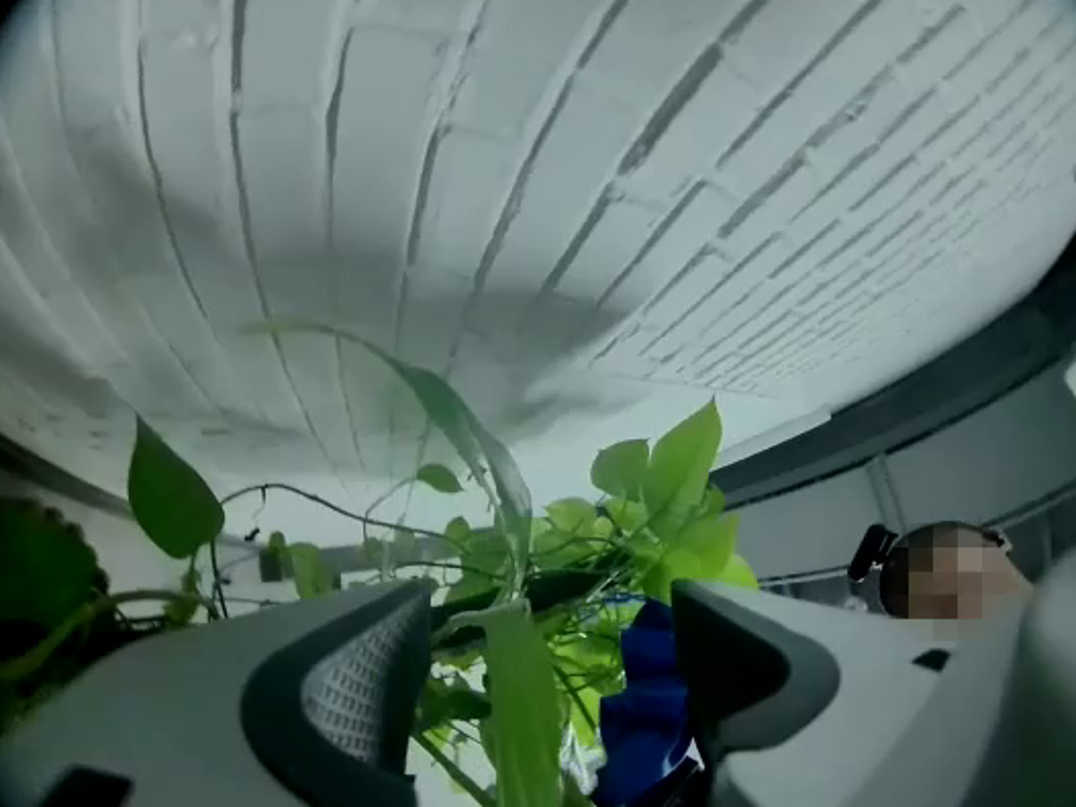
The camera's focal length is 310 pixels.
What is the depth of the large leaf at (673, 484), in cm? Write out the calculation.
Actual size ≈ 19.0 cm
Edge pixels: (658, 534), (697, 411)
Size in pixels = √((697 - 658)² + (534 - 411)²) = 129 px
Distance from the camera = focal length × actual size / size in pixels = 310 × 19.0 / 129 = 45.7 cm
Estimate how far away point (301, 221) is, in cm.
15.9
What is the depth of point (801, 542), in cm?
167.0
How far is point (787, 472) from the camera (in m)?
2.021
